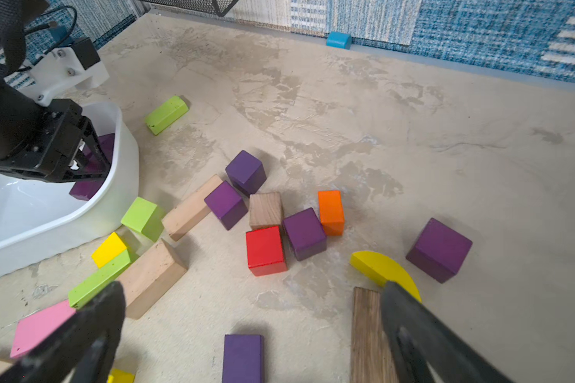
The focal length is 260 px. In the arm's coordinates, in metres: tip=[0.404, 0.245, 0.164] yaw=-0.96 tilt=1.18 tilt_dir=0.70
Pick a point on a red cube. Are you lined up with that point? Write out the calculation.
Red cube: pixel (266, 261)
Going straight down, the gripper lands at: (293, 349)
Offset right in the picture ≈ -0.015 m
Offset up in the picture ≈ 0.053 m
Picture right, in the arm's axes = (cos(yaw), sin(yaw)) = (cos(-0.96), sin(-0.96)) = (0.574, -0.819)
Picture up, in the arm's axes = (-sin(yaw), cos(yaw)) = (0.819, 0.574)
Move = offset right × picture right + offset up × picture up = -0.015 × (0.574, -0.819) + 0.053 × (0.819, 0.574) = (0.035, 0.043) m
Target = tip + move = (0.404, 0.245) + (0.035, 0.043) = (0.439, 0.288) m
Distance to move = √(0.035² + 0.043²) = 0.055 m
Lined up (within 0.02 m)? 0.055 ≥ 0.02, so no
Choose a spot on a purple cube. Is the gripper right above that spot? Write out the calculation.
Purple cube: pixel (442, 247)
Going straight down, the gripper lands at: (293, 349)
Offset right in the picture ≈ 0.119 m
Offset up in the picture ≈ 0.055 m
Picture right, in the arm's axes = (cos(yaw), sin(yaw)) = (cos(-0.96), sin(-0.96)) = (0.574, -0.819)
Picture up, in the arm's axes = (-sin(yaw), cos(yaw)) = (0.819, 0.574)
Move = offset right × picture right + offset up × picture up = 0.119 × (0.574, -0.819) + 0.055 × (0.819, 0.574) = (0.113, -0.066) m
Target = tip + move = (0.404, 0.245) + (0.113, -0.066) = (0.517, 0.179) m
Distance to move = √(0.113² + (-0.066)²) = 0.131 m
Lined up (within 0.02 m)? 0.131 ≥ 0.02, so no
